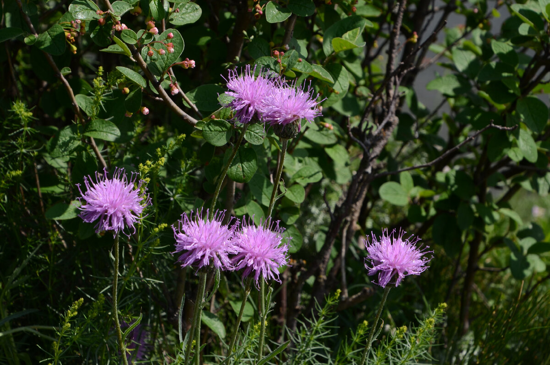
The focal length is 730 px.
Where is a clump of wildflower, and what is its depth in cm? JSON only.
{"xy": [113, 201], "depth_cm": 45.8}
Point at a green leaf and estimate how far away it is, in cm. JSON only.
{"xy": [343, 30], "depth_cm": 65.6}
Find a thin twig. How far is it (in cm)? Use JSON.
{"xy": [446, 153], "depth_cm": 67.2}
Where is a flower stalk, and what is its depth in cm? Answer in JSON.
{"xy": [240, 315], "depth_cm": 50.0}
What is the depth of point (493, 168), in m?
0.854
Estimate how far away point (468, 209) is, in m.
0.824
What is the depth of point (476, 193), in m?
0.852
